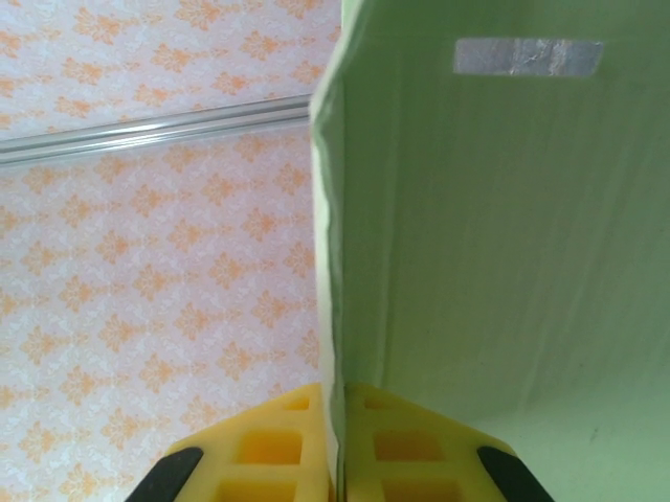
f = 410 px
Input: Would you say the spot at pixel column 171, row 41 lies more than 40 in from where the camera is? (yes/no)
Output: No
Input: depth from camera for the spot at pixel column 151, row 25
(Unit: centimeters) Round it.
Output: 51 cm
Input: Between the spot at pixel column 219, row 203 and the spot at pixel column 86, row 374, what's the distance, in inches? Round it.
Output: 13 in
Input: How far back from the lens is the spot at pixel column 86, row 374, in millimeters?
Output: 628 mm
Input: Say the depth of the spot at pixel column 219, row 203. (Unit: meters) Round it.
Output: 0.69 m
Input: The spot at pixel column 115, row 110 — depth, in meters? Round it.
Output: 0.65 m
